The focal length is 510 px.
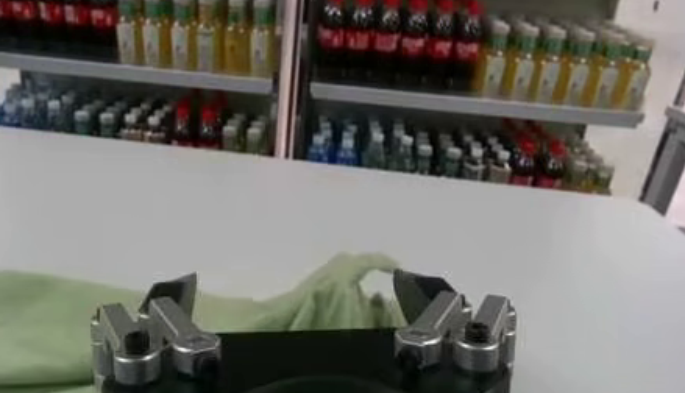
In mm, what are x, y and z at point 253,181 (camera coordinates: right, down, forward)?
(-94, -15, 532)

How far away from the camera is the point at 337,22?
131.5cm

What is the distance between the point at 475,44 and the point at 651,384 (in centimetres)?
112.7

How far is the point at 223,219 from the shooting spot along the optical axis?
18.05 inches

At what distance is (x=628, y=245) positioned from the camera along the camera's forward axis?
51.1cm

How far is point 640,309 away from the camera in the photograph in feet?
1.35

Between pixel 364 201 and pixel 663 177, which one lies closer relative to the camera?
pixel 364 201

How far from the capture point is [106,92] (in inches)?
62.41

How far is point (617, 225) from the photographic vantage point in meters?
0.55

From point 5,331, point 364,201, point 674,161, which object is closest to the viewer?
point 5,331

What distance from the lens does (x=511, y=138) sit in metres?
1.53

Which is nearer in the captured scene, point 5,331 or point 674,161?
point 5,331

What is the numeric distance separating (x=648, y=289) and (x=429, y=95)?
95.6 centimetres

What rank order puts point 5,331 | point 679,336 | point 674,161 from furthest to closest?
point 674,161
point 679,336
point 5,331

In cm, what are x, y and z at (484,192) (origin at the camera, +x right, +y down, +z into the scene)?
(15.7, -0.4, 58.3)

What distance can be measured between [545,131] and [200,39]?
1.02 m

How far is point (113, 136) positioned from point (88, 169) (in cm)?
98.3

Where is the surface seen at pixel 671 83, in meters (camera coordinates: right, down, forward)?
(0.782, -0.269, 1.269)

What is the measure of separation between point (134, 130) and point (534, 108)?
1076 millimetres

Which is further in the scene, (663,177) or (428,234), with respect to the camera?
(663,177)

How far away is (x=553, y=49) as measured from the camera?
1318 mm

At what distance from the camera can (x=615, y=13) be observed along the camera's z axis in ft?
5.17

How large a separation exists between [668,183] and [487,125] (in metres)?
0.52
